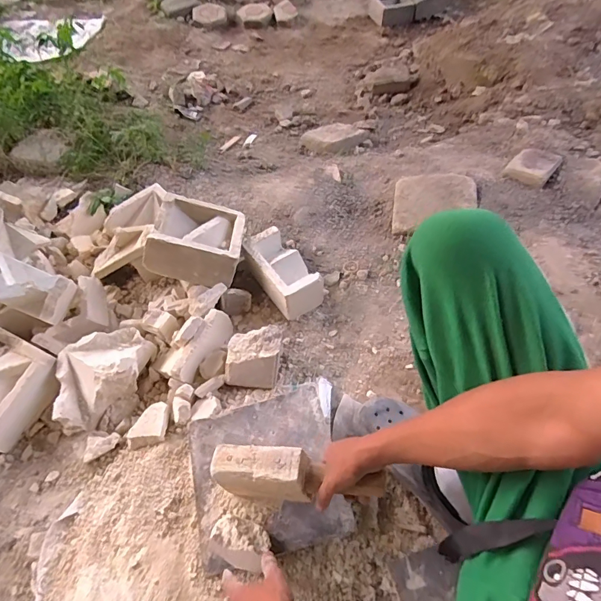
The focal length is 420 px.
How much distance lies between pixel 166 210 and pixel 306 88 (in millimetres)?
1306

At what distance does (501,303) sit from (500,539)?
22.8 centimetres

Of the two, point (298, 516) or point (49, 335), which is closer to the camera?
point (298, 516)

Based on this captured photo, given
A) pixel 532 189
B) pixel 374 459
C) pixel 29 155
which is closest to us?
pixel 374 459

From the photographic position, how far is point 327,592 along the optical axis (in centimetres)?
63.0

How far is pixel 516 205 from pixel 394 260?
335 millimetres

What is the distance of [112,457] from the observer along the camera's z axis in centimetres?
78.5

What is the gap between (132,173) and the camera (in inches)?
50.69

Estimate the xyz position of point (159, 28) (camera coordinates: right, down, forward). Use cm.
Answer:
(-74.0, -143.4, 218.0)

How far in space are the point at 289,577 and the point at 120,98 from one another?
1868 mm

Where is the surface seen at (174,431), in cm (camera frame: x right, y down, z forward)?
(-24.2, 25.1, 80.0)

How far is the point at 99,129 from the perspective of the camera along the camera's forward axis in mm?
1387

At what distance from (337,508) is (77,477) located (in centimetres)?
48.7

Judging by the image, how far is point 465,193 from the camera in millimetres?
1046

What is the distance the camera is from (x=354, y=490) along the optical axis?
0.581 m

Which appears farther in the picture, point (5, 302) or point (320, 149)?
point (320, 149)

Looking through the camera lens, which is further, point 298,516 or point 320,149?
point 320,149

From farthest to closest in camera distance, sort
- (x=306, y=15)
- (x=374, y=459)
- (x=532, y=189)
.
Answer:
(x=306, y=15) → (x=532, y=189) → (x=374, y=459)

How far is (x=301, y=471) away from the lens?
589 mm

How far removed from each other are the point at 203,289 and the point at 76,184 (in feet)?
2.240

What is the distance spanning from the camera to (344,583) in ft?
2.106

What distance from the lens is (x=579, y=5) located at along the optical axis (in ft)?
5.080

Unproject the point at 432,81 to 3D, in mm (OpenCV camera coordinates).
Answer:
(554, -923, 1770)
